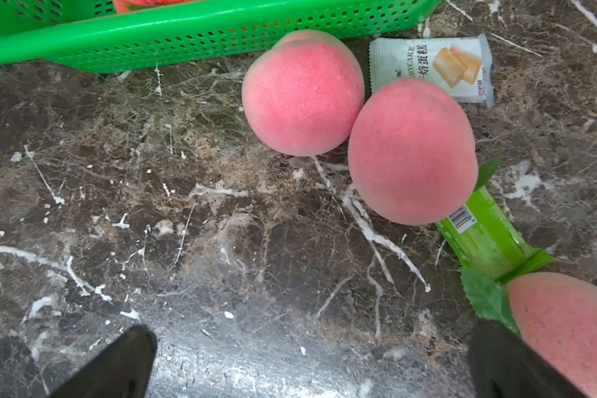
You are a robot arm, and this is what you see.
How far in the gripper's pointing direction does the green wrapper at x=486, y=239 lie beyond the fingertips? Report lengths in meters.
0.105 meters.

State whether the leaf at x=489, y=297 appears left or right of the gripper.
Right.

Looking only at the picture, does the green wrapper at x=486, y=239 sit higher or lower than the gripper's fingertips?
Higher.

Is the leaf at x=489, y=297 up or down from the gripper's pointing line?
Down.

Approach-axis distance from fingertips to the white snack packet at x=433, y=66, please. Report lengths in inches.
7.1 inches.

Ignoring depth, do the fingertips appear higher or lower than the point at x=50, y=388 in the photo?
Higher.

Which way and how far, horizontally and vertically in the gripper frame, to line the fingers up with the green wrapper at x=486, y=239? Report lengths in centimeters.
Right 10.8 centimeters / down 5.5 centimeters.

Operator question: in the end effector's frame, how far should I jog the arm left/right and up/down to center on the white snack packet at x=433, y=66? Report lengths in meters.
Right 0.084 meters / up 0.030 meters.

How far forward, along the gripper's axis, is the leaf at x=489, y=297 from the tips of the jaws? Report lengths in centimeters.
7.4 centimeters.

